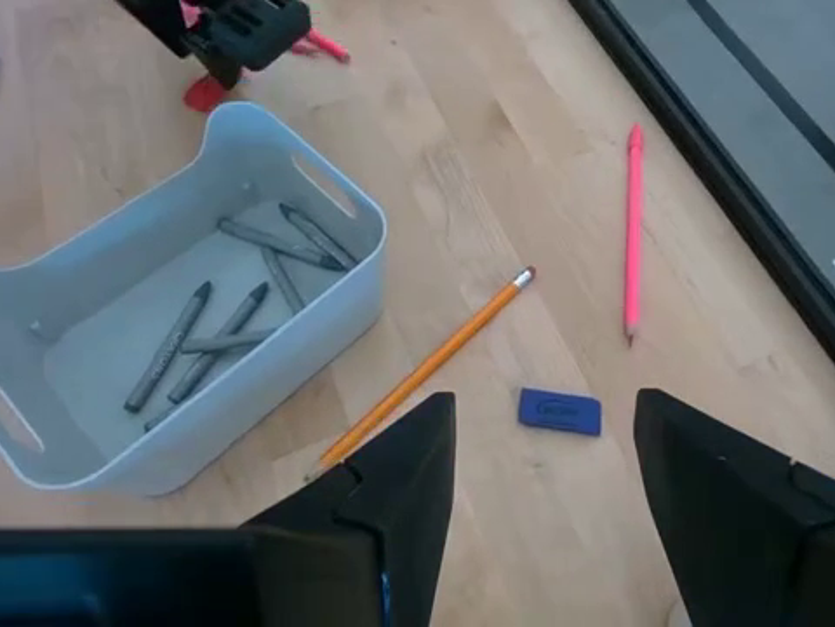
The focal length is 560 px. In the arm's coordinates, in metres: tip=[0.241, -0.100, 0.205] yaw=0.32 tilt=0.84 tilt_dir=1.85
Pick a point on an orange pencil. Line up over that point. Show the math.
Orange pencil: at (427, 370)
Spot straight below the gripper: (487, 537)
Offset right in the picture ≈ -0.037 m
Offset up in the picture ≈ 0.094 m
Picture right, in the arm's axes = (cos(yaw), sin(yaw)) = (cos(0.32), sin(0.32)) = (0.949, 0.315)
Picture up, in the arm's axes = (-sin(yaw), cos(yaw)) = (-0.315, 0.949)
Move = offset right × picture right + offset up × picture up = -0.037 × (0.949, 0.315) + 0.094 × (-0.315, 0.949) = (-0.065, 0.078) m
Target = tip + move = (0.241, -0.100) + (-0.065, 0.078) = (0.176, -0.022) m
Distance to move = √((-0.065)² + 0.078²) = 0.102 m
Lined up already (within 0.02 m)? 0.102 ≥ 0.02, so no
